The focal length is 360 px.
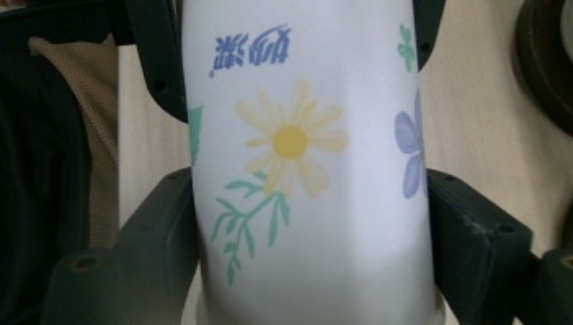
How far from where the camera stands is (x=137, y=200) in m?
0.160

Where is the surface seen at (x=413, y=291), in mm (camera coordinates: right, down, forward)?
(23, 23, 63)

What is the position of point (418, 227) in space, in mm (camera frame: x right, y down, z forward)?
(24, 12, 64)

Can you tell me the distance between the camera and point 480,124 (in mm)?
167

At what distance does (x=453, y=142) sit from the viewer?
166 millimetres

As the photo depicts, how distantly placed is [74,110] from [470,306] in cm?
27.8

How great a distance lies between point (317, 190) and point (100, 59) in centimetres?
28.6

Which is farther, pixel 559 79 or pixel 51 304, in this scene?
pixel 559 79

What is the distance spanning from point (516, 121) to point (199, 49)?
0.162 m

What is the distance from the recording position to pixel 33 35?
1.136 ft

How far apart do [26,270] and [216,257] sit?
20.1 centimetres

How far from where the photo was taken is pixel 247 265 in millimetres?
59

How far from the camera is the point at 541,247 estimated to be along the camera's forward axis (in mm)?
155

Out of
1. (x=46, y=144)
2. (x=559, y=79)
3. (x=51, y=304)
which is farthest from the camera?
(x=46, y=144)

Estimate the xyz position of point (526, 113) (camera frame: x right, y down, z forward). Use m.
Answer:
(0.111, -0.023, 0.168)

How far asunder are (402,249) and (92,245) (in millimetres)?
220

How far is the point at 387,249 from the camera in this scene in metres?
0.059

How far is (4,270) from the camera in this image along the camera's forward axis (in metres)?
0.198

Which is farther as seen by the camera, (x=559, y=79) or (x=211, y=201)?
(x=559, y=79)

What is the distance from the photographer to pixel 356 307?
0.188 ft

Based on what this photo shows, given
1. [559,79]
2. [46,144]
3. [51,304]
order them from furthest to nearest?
1. [46,144]
2. [559,79]
3. [51,304]

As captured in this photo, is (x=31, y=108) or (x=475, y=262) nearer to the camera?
(x=475, y=262)
